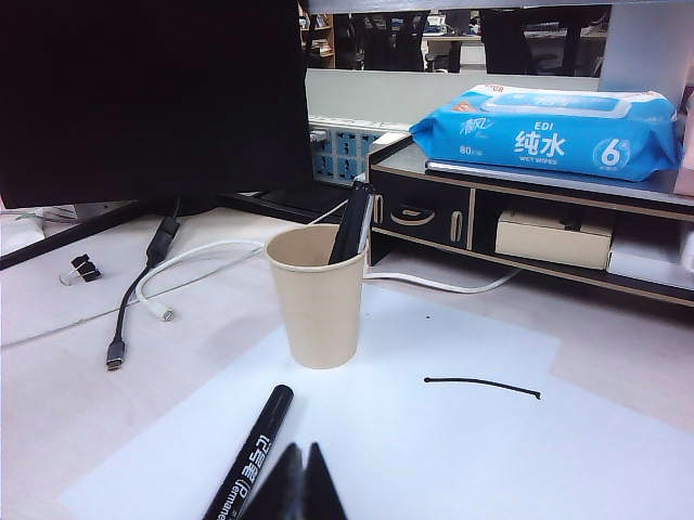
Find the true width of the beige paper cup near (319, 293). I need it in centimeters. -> 6.0
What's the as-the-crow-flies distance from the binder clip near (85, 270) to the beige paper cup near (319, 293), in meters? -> 0.304
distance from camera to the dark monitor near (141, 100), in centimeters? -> 53.6
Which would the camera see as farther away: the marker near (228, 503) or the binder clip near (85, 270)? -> binder clip
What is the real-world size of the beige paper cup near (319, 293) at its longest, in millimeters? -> 108
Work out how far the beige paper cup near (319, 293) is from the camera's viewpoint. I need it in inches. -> 13.2
